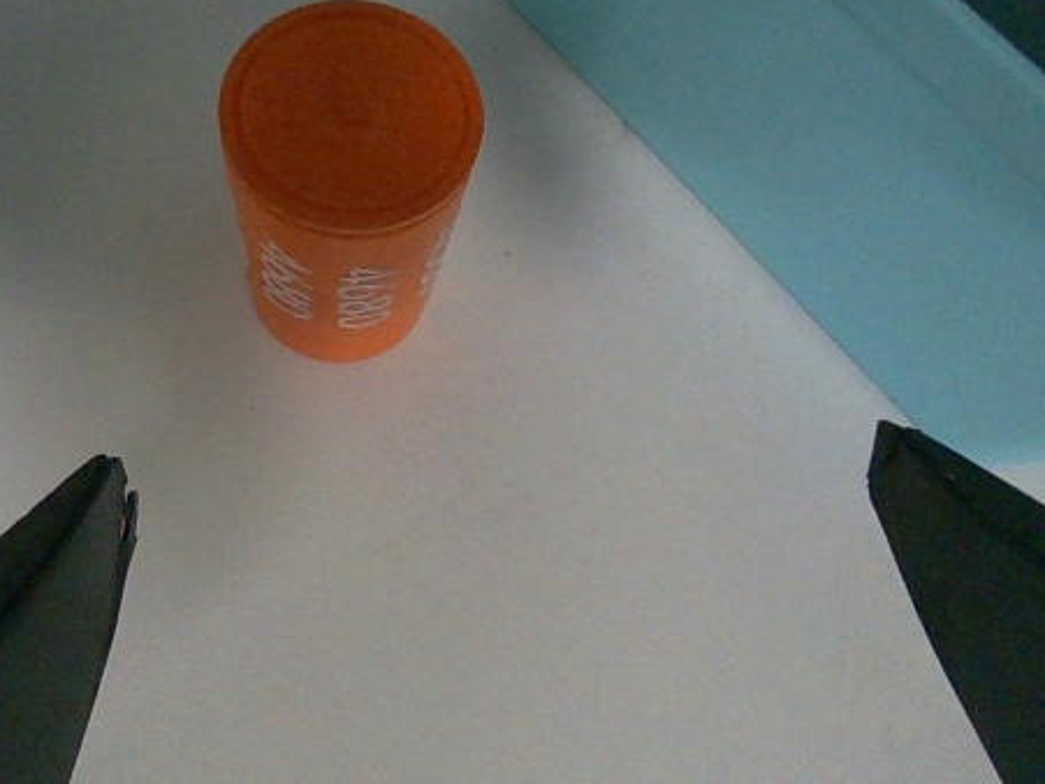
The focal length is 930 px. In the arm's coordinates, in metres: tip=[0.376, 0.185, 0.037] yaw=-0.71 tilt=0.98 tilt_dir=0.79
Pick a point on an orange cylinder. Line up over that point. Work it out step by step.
Orange cylinder: at (348, 112)
Where the gripper would land: (364, 587)
Error right in the image: about -0.012 m
Error up in the image: about 0.069 m
Image right, in the arm's axes = (cos(yaw), sin(yaw)) = (cos(-0.71), sin(-0.71)) = (0.758, -0.652)
Image up, in the arm's axes = (-sin(yaw), cos(yaw)) = (0.652, 0.758)
Move = error right * image right + error up * image up = -0.012 * (0.758, -0.652) + 0.069 * (0.652, 0.758) = (0.036, 0.060) m
New position = tip + move = (0.376, 0.185) + (0.036, 0.060) = (0.412, 0.245) m
Distance to move = sqrt(0.036^2 + 0.060^2) = 0.070 m
Lined up before moving (within 0.02 m)? 0.070 >= 0.02, so no
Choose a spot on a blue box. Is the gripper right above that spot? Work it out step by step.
Blue box: at (925, 189)
Where the gripper would land: (364, 587)
Error right in the image: about 0.102 m
Error up in the image: about 0.067 m
Image right, in the arm's axes = (cos(yaw), sin(yaw)) = (cos(-0.71), sin(-0.71)) = (0.758, -0.652)
Image up, in the arm's axes = (-sin(yaw), cos(yaw)) = (0.652, 0.758)
Move = error right * image right + error up * image up = 0.102 * (0.758, -0.652) + 0.067 * (0.652, 0.758) = (0.121, -0.016) m
New position = tip + move = (0.376, 0.185) + (0.121, -0.016) = (0.497, 0.169) m
Distance to move = sqrt(0.121^2 + (-0.016)^2) = 0.122 m
Lined up (within 0.02 m)? 0.122 >= 0.02, so no
